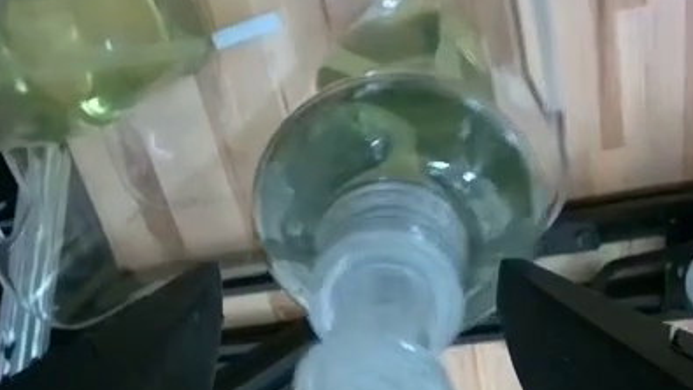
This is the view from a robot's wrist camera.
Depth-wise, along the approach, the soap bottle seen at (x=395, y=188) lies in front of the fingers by 19 millimeters.
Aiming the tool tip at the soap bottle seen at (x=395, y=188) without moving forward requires 6 millimeters right and 13 millimeters up.
